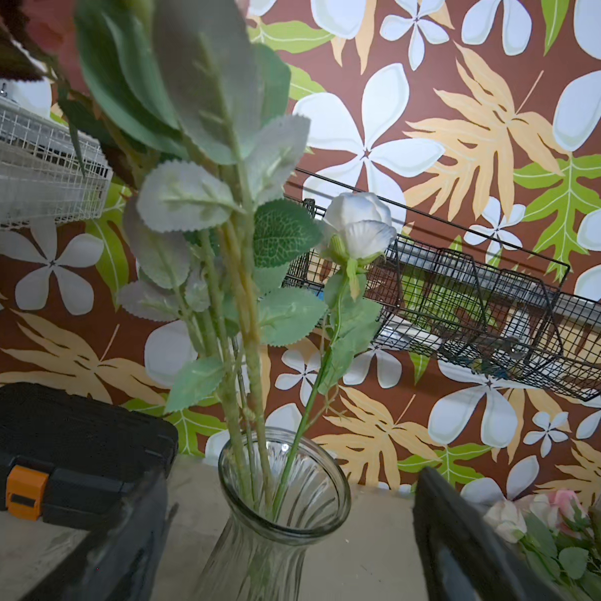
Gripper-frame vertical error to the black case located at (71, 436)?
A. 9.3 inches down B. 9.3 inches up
A
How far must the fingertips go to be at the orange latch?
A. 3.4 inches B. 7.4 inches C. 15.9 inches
C
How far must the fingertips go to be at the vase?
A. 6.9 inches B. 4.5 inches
A
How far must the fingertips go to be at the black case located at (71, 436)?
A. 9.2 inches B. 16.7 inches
B
